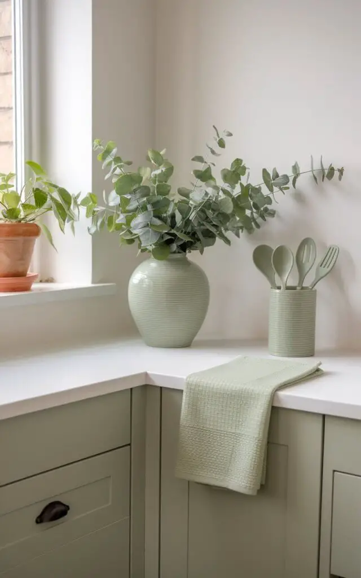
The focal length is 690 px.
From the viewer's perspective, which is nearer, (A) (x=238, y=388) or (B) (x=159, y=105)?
(A) (x=238, y=388)

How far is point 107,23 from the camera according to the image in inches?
79.4

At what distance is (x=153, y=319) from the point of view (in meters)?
1.84

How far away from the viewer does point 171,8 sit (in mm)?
2148

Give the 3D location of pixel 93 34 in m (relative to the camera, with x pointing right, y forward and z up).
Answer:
(-0.25, 1.97, 0.73)

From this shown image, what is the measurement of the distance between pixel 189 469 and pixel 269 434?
0.62 ft

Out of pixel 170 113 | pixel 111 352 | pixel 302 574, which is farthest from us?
pixel 170 113

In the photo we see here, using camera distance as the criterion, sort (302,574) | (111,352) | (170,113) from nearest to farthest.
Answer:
(302,574) → (111,352) → (170,113)

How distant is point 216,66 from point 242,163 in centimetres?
34

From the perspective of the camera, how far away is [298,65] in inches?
75.7

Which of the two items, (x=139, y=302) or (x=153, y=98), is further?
(x=153, y=98)

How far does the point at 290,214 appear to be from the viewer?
1979 millimetres

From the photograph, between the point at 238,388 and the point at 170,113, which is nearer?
the point at 238,388

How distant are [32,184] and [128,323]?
1.72 ft

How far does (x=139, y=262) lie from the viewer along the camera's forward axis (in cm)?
222

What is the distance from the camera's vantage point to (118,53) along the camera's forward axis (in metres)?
2.06

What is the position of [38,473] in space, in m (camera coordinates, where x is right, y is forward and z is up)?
(-0.28, 1.34, -0.36)

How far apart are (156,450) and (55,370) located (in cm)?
29

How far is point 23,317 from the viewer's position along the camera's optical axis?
6.19 feet

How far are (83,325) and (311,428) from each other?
35.5 inches

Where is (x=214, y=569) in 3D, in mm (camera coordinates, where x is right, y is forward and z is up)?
(74, 1510, -612)

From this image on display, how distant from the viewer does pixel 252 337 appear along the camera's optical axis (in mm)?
2068

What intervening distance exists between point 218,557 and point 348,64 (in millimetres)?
1283
